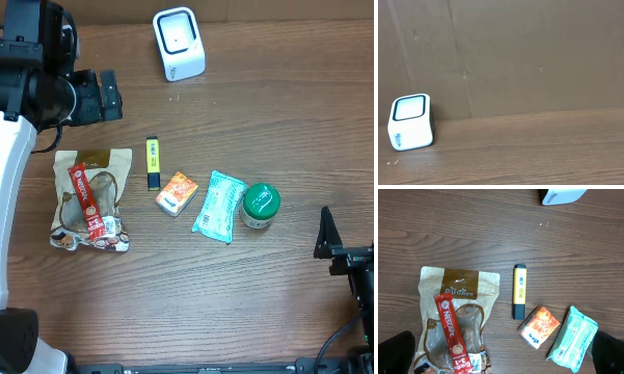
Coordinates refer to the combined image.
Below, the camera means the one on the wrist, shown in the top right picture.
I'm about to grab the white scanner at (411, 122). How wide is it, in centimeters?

9.4 centimeters

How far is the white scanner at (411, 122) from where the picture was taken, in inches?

20.2 inches

